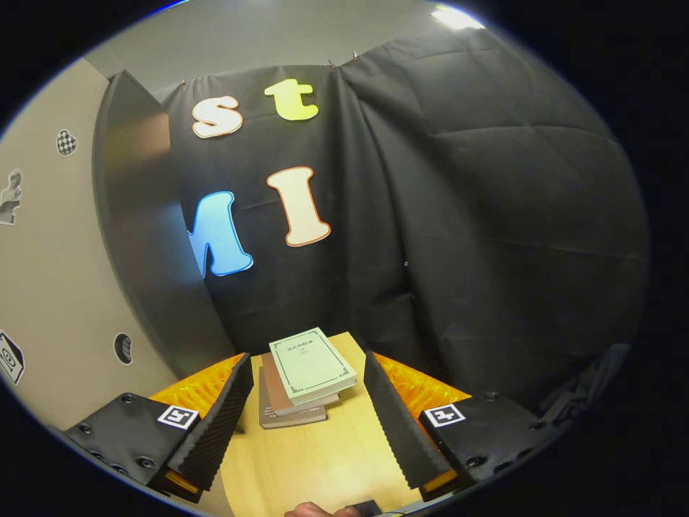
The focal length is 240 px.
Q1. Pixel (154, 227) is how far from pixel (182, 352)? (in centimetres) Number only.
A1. 25.0

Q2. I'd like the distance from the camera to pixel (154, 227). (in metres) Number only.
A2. 0.293

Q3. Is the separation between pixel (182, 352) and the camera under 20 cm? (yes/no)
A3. No

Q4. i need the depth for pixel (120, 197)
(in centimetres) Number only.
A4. 18.8

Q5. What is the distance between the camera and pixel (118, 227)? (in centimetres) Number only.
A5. 18.5

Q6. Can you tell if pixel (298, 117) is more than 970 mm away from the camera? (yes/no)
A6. No

